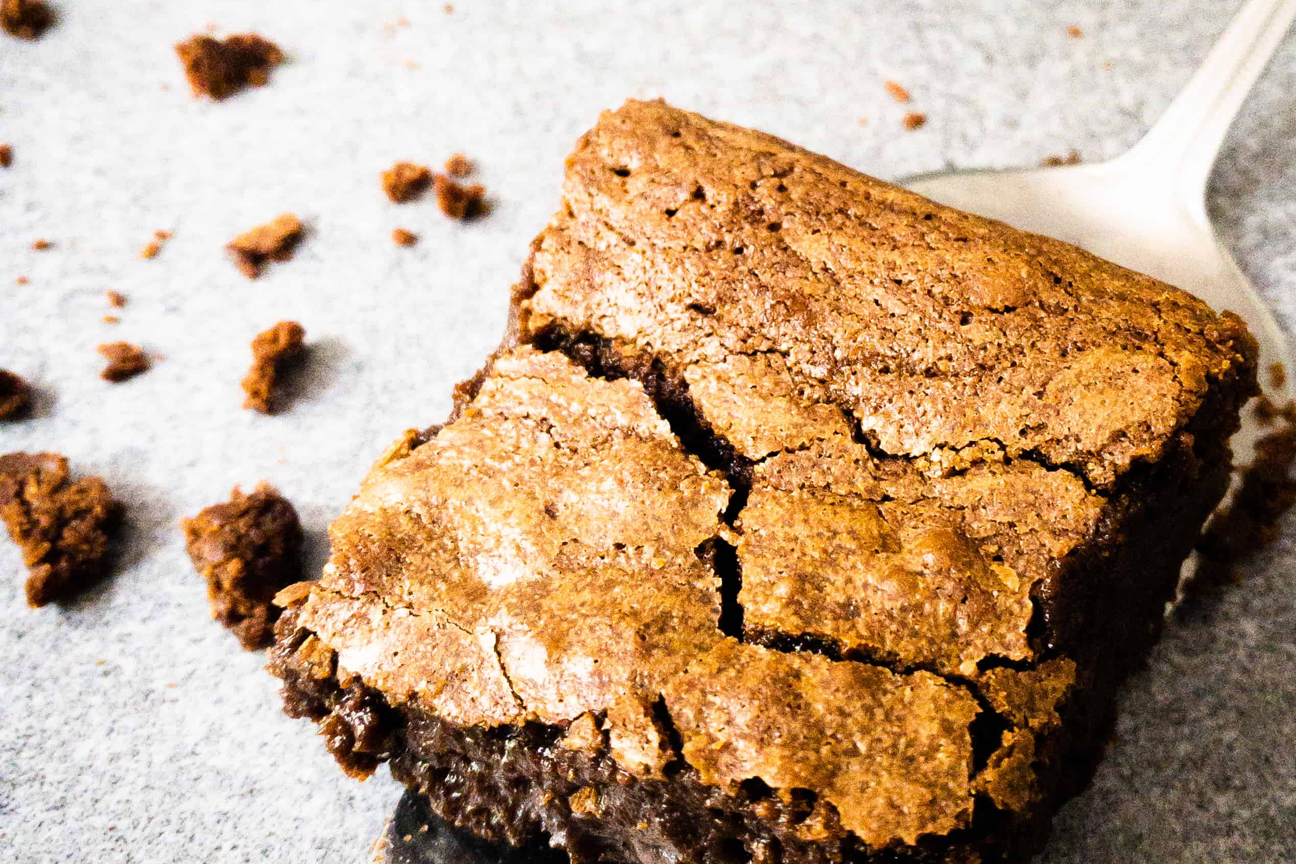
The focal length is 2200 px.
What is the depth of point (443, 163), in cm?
23.0
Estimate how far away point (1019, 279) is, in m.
0.181
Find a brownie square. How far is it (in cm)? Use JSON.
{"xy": [781, 555], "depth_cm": 16.6}
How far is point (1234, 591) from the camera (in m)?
0.200
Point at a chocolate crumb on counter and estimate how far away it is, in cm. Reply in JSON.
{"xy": [245, 559], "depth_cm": 19.5}
